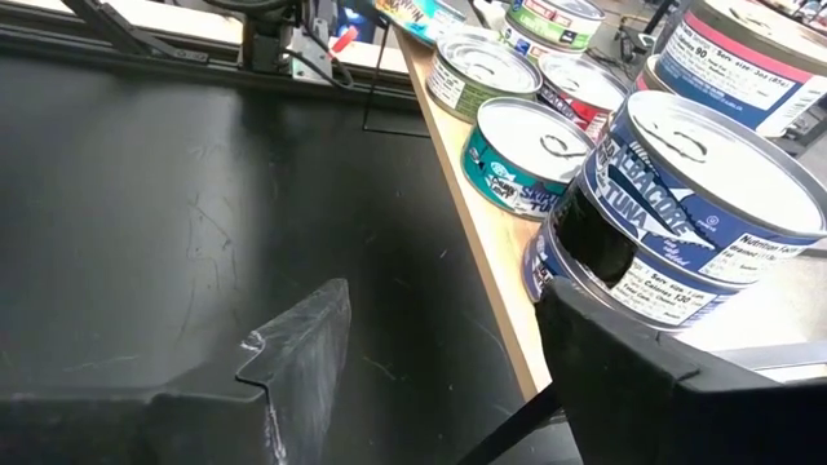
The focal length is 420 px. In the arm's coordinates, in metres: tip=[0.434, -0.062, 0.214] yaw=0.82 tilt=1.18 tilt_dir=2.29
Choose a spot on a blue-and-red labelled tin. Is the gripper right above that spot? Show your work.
Blue-and-red labelled tin: pixel (742, 62)
Where the gripper would land: below the picture
Offset right in the picture ≈ 0.143 m
Offset up in the picture ≈ 0.137 m
Picture right, in the arm's axes = (cos(yaw), sin(yaw)) = (cos(0.82), sin(0.82)) = (0.682, 0.731)
Picture up, in the arm's axes = (-sin(yaw), cos(yaw)) = (-0.731, 0.682)
Move = offset right × picture right + offset up × picture up = 0.143 × (0.682, 0.731) + 0.137 × (-0.731, 0.682) = (-0.003, 0.198) m
Goal = tip + move = (0.434, -0.062) + (-0.003, 0.198) = (0.431, 0.136) m
Length of the move = √((-0.003)² + 0.198²) = 0.198 m
Lined up (within 0.02 m)? 0.198 ≥ 0.02, so no
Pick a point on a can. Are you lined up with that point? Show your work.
Can: pixel (702, 189)
Where the gripper would land: below the picture
Offset right in the picture ≈ 0.081 m
Offset up in the picture ≈ 0.042 m
Picture right, in the arm's axes = (cos(yaw), sin(yaw)) = (cos(0.82), sin(0.82)) = (0.682, 0.731)
Picture up, in the arm's axes = (-sin(yaw), cos(yaw)) = (-0.731, 0.682)
Move = offset right × picture right + offset up × picture up = 0.081 × (0.682, 0.731) + 0.042 × (-0.731, 0.682) = (0.025, 0.088) m
Goal = tip + move = (0.434, -0.062) + (0.025, 0.088) = (0.459, 0.026) m
Length of the move = √(0.025² + 0.088²) = 0.091 m
Lined up (within 0.02 m)? 0.091 ≥ 0.02, so no
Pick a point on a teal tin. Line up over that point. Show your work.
Teal tin: pixel (526, 150)
Where the gripper would land: below the picture
Offset right in the picture ≈ 0.068 m
Offset up in the picture ≈ 0.147 m
Picture right, in the arm's axes = (cos(yaw), sin(yaw)) = (cos(0.82), sin(0.82)) = (0.682, 0.731)
Picture up, in the arm's axes = (-sin(yaw), cos(yaw)) = (-0.731, 0.682)
Move = offset right × picture right + offset up × picture up = 0.068 × (0.682, 0.731) + 0.147 × (-0.731, 0.682) = (-0.061, 0.150) m
Goal = tip + move = (0.434, -0.062) + (-0.061, 0.150) = (0.373, 0.088) m
Length of the move = √((-0.061)² + 0.150²) = 0.162 m
Already lined up (within 0.02 m)? 0.162 ≥ 0.02, so no
